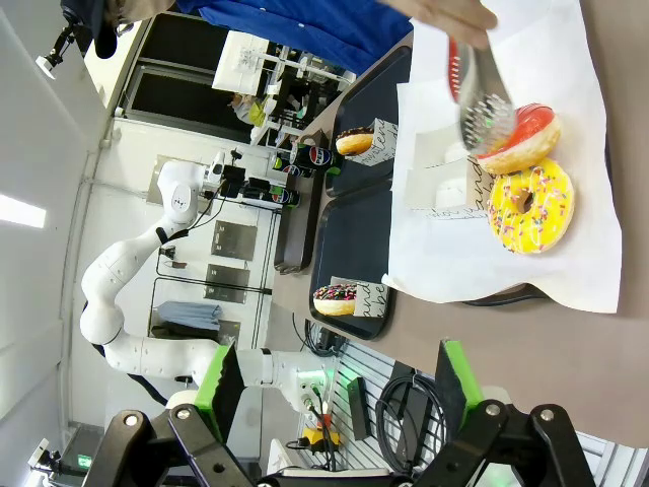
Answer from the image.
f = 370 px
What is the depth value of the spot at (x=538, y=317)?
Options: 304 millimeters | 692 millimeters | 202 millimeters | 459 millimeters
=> 304 millimeters
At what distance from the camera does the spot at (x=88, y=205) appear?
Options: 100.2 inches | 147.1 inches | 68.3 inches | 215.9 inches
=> 147.1 inches
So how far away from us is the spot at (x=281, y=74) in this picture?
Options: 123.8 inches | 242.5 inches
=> 123.8 inches
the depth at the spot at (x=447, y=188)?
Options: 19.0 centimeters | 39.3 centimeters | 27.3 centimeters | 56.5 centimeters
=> 39.3 centimeters
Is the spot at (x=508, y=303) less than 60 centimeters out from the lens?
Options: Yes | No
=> Yes
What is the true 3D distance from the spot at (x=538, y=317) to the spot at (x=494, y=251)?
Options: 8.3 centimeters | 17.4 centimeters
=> 8.3 centimeters
